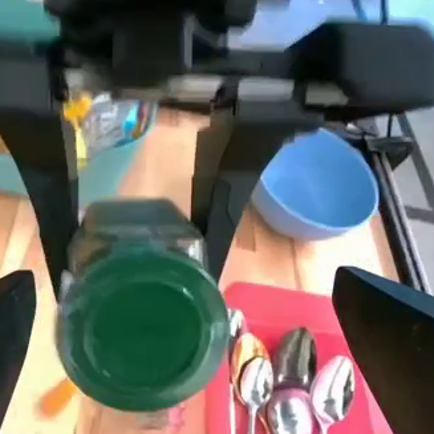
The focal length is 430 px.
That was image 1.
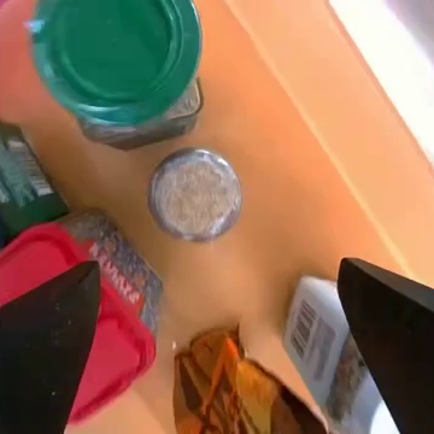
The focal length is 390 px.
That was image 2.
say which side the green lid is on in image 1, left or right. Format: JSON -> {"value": "left"}
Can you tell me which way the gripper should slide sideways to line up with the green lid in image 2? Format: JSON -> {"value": "left"}
